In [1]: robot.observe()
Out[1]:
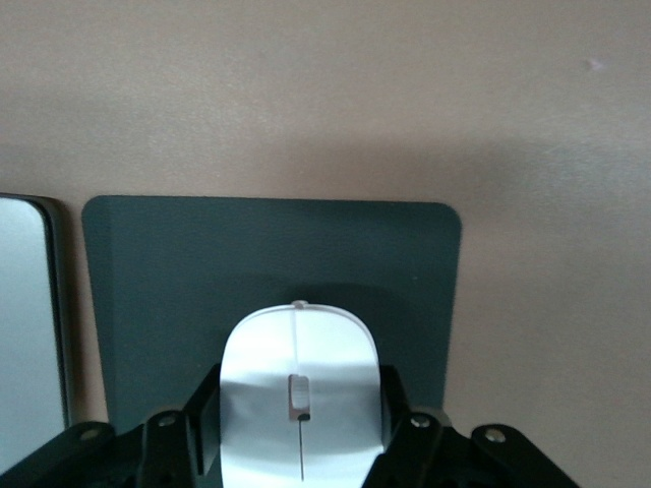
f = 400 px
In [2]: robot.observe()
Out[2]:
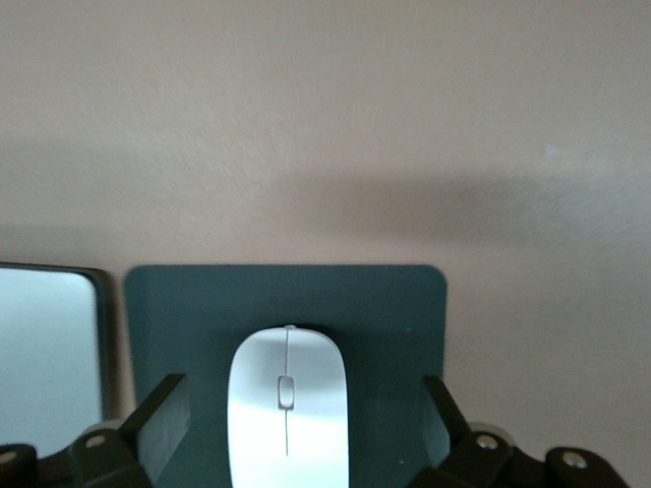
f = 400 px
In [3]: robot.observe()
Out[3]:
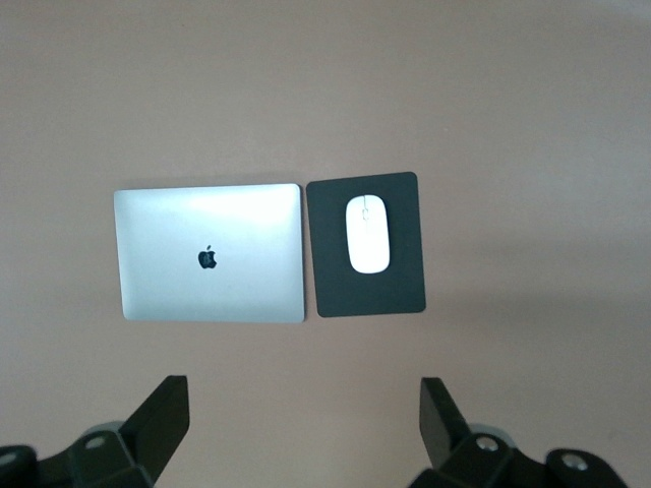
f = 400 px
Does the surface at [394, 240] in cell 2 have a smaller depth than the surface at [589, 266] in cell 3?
Yes.

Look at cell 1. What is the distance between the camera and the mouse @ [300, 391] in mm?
129

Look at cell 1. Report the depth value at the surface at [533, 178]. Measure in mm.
160

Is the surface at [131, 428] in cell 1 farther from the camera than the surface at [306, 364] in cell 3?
No.

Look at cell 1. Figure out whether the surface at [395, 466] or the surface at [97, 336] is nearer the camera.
surface at [395, 466]

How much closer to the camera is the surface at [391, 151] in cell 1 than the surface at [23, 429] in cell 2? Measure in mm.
44

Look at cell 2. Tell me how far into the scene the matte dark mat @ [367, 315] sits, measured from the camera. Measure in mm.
195

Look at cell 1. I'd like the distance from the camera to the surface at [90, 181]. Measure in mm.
164

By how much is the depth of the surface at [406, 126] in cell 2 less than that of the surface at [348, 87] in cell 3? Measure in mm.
388

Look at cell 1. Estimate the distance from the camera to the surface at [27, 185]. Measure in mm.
166

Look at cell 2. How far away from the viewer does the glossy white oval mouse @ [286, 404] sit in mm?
184

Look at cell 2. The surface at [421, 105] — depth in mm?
178

